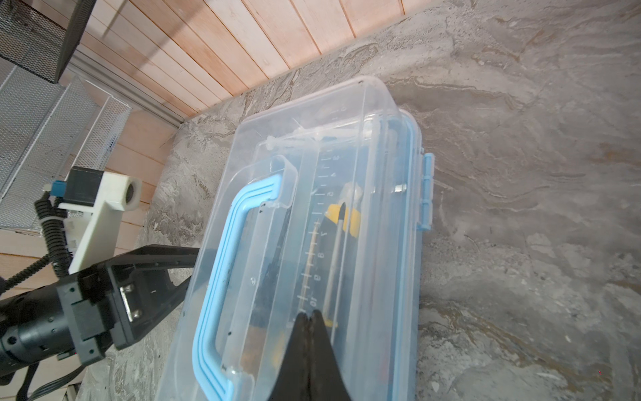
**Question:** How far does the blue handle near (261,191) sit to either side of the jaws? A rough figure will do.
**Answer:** 3 cm to the left

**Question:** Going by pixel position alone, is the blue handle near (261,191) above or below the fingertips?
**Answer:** Above

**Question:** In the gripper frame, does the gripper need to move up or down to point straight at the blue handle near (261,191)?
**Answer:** Up

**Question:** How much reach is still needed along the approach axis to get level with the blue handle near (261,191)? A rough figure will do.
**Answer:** About 8 cm

